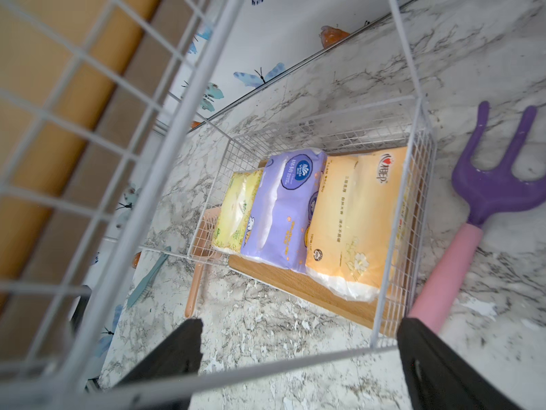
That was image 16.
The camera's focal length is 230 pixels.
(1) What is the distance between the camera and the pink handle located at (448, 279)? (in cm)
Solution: 18.2 cm
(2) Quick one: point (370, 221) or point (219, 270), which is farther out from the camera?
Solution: Point (219, 270)
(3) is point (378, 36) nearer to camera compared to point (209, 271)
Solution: Yes
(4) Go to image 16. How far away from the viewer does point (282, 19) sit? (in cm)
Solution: 43.6 cm
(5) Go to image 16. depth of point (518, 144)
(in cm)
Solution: 18.6 cm
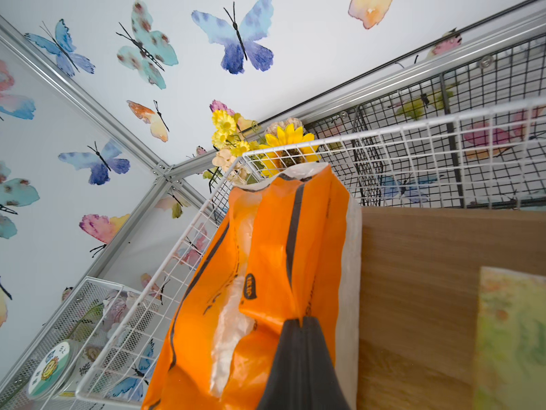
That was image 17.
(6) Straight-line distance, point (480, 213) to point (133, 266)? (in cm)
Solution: 75.0 cm
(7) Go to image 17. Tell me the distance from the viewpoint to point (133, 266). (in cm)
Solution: 66.5 cm
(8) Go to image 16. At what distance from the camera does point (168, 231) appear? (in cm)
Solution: 65.8 cm
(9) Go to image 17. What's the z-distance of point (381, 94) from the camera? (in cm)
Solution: 31.9 cm
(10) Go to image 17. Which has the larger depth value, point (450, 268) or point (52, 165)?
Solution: Point (52, 165)
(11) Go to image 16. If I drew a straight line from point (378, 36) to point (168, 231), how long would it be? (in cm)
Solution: 63.3 cm
